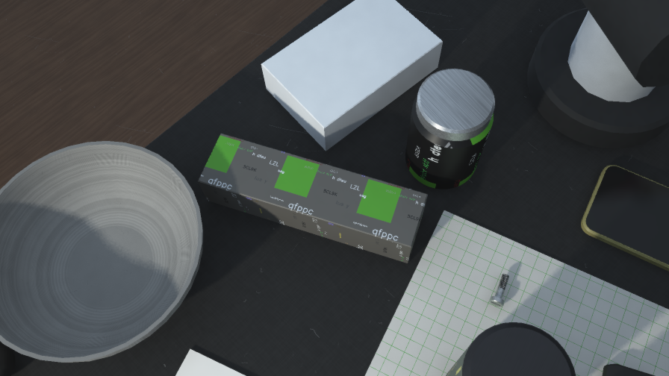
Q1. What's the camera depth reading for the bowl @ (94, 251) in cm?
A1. 53.8 cm.

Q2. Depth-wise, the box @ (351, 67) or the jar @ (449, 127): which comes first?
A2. The jar.

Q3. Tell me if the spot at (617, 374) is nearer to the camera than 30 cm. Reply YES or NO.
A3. NO.

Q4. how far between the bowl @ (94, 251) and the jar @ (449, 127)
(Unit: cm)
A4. 31.0 cm.

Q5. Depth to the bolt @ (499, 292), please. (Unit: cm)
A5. 50.7 cm.

